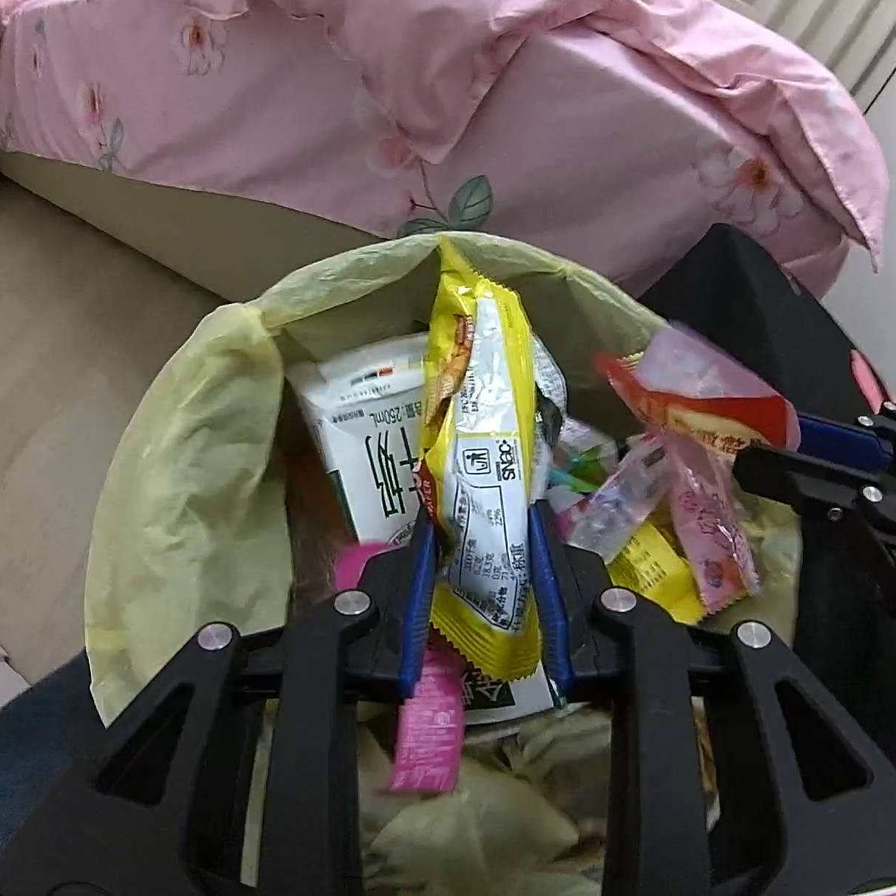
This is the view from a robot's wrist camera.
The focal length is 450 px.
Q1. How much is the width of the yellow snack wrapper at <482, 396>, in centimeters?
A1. about 2.9 centimeters

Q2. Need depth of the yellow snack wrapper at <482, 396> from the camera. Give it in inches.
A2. about 4.9 inches

